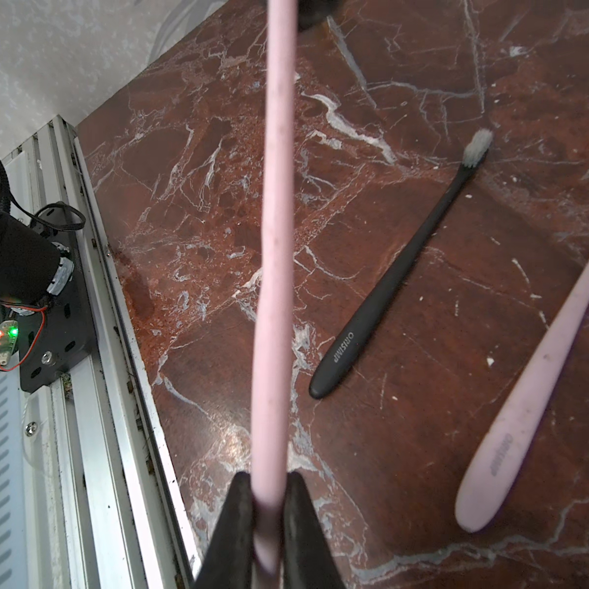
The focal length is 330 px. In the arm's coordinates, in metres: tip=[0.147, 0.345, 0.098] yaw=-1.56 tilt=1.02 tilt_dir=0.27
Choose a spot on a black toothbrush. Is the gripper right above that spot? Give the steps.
Black toothbrush: at (346, 348)
Spot straight below the gripper: (333, 490)
Offset right in the image ≈ 0.015 m
Offset up in the image ≈ 0.065 m
Image right, in the arm's axes = (cos(yaw), sin(yaw)) = (cos(-1.56), sin(-1.56)) = (0.011, -1.000)
Image up, in the arm's axes = (-sin(yaw), cos(yaw)) = (1.000, 0.011)
Move = offset right * image right + offset up * image up = 0.015 * (0.011, -1.000) + 0.065 * (1.000, 0.011) = (0.065, -0.014) m
New position = tip + move = (0.147, 0.345) + (0.065, -0.014) = (0.212, 0.331) m
Length of the move = sqrt(0.065^2 + (-0.014)^2) = 0.066 m
Lined up (within 0.02 m)? 0.066 >= 0.02, so no
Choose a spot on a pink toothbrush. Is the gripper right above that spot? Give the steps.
Pink toothbrush: at (493, 469)
Spot straight below the gripper: (333, 490)
Offset right in the image ≈ 0.071 m
Offset up in the image ≈ 0.007 m
Image right, in the arm's axes = (cos(yaw), sin(yaw)) = (cos(-1.56), sin(-1.56)) = (0.011, -1.000)
Image up, in the arm's axes = (-sin(yaw), cos(yaw)) = (1.000, 0.011)
Move = offset right * image right + offset up * image up = 0.071 * (0.011, -1.000) + 0.007 * (1.000, 0.011) = (0.008, -0.071) m
New position = tip + move = (0.147, 0.345) + (0.008, -0.071) = (0.155, 0.274) m
Length of the move = sqrt(0.008^2 + (-0.071)^2) = 0.071 m
Lined up (within 0.02 m)? 0.071 >= 0.02, so no
